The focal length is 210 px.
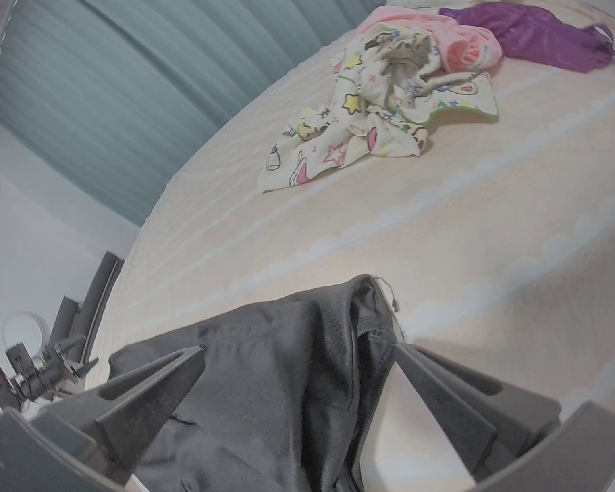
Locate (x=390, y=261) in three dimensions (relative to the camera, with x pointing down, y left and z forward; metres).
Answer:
(0.011, -0.056, 0.137)

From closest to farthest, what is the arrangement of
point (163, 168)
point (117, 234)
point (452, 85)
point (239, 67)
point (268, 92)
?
point (452, 85)
point (268, 92)
point (239, 67)
point (163, 168)
point (117, 234)

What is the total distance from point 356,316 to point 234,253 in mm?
183

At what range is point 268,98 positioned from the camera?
713 millimetres

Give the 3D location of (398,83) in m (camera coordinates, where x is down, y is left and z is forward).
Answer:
(-0.171, -0.099, 0.178)

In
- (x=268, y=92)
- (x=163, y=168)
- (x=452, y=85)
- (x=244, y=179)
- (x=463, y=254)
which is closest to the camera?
(x=463, y=254)

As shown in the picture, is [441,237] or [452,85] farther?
[452,85]

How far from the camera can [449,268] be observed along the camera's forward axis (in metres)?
0.112

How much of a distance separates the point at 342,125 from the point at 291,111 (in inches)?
11.69

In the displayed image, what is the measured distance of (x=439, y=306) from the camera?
10.6 cm

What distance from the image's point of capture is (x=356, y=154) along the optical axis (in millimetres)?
199

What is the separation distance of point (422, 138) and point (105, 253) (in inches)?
108.02

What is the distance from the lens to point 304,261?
18.0 cm

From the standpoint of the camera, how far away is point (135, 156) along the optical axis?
141.3 cm

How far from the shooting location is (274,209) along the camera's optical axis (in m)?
0.249

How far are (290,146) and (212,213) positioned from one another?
0.219m

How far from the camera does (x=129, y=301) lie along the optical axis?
1.598 feet

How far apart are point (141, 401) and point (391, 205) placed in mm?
182

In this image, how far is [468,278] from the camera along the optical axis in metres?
0.103

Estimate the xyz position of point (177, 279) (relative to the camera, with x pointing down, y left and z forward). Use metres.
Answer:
(0.060, 0.230, 0.327)

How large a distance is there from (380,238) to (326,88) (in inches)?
15.83

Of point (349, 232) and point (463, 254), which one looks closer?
point (463, 254)

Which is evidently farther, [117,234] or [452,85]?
[117,234]
